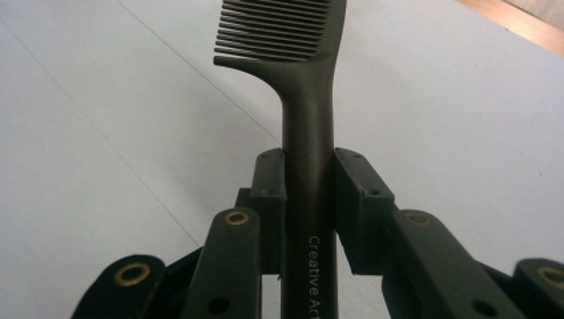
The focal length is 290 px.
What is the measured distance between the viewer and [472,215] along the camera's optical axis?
0.209 m

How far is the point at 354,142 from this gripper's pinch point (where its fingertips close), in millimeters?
130

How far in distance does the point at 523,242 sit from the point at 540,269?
0.190 metres

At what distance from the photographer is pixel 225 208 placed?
19.5cm

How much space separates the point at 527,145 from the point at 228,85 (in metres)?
0.261

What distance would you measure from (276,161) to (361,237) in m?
0.033

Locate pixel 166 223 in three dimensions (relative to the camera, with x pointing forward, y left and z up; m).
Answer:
(0.186, 0.074, -0.042)

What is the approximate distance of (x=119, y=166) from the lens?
20.2 cm

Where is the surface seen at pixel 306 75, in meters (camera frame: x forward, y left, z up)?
(0.091, -0.008, 0.026)

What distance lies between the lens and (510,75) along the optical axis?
286 millimetres

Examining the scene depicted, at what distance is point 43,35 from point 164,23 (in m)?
0.102

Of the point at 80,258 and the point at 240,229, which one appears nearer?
the point at 240,229

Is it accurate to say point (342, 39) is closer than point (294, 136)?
No

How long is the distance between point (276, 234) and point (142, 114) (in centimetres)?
19.2

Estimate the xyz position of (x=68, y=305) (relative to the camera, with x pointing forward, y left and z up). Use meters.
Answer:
(0.160, 0.119, -0.081)

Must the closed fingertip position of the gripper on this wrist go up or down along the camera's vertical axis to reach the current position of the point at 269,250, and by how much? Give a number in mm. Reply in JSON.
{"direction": "down", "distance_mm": 17}

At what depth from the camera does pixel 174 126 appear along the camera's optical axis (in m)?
0.222

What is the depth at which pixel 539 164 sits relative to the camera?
236 millimetres

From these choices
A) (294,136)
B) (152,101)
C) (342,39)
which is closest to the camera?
(294,136)

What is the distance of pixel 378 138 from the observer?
23.5 cm

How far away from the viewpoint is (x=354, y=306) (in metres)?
0.173

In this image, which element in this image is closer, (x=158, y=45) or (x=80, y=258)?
(x=80, y=258)

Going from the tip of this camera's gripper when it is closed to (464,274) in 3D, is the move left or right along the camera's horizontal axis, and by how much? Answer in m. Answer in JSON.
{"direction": "right", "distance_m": 0.025}

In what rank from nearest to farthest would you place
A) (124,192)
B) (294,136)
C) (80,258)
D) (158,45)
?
1. (294,136)
2. (80,258)
3. (124,192)
4. (158,45)

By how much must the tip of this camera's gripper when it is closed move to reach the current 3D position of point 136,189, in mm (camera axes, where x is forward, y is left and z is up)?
(83, 107, -14)

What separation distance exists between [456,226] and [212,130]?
19.2 centimetres

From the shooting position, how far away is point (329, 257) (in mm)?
86
